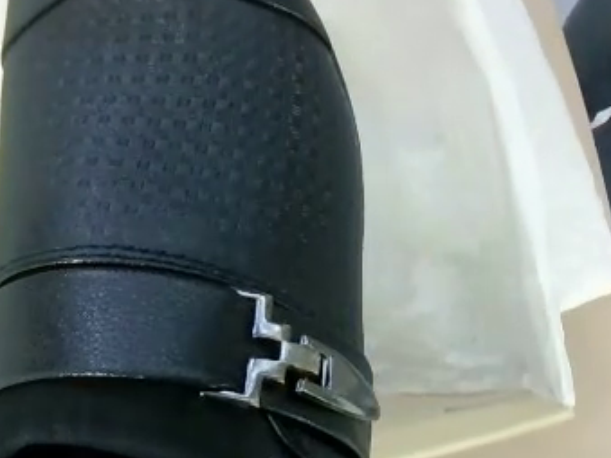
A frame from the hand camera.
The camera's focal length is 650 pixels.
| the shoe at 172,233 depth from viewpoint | 11 cm. |
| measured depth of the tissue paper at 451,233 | 32 cm. |
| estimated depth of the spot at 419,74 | 33 cm. |
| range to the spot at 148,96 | 12 cm. |
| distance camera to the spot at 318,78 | 14 cm. |
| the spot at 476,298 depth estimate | 32 cm. |
